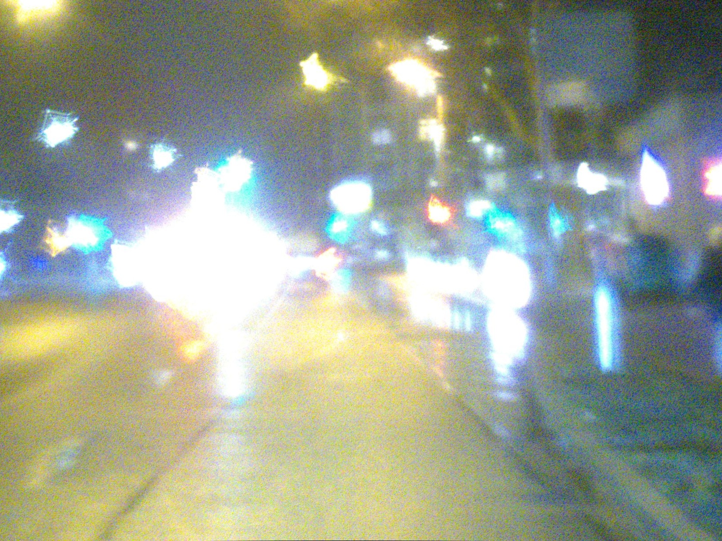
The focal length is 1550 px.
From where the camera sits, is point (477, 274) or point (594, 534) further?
point (477, 274)

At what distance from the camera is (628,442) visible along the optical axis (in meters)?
10.9

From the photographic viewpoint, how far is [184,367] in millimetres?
18309

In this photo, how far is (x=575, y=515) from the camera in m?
9.00

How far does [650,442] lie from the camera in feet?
35.7

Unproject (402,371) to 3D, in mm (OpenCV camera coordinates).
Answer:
(484, 1159, 17873)

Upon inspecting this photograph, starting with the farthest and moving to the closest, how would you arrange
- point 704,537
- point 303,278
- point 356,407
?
1. point 303,278
2. point 356,407
3. point 704,537

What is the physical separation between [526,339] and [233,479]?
2595 cm

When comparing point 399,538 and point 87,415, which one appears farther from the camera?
point 87,415

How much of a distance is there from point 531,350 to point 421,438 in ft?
70.8

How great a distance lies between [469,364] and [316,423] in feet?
81.7

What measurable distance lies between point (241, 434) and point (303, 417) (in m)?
1.06

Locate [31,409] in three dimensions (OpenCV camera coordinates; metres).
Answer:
(-3.02, 1.27, 14.12)

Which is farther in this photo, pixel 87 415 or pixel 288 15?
pixel 288 15

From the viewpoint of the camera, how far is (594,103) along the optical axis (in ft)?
54.9

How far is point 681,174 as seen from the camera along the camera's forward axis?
118ft

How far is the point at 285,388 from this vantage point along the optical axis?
52.3ft

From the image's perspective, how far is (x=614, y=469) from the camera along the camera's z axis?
383 inches

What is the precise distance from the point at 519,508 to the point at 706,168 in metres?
25.5

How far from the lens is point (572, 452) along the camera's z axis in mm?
11469

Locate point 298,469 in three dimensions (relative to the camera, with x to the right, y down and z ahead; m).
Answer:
(-0.41, 1.30, 10.15)

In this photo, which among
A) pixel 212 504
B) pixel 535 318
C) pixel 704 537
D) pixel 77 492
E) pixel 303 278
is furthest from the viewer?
pixel 303 278

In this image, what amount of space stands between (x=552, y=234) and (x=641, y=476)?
23.9m
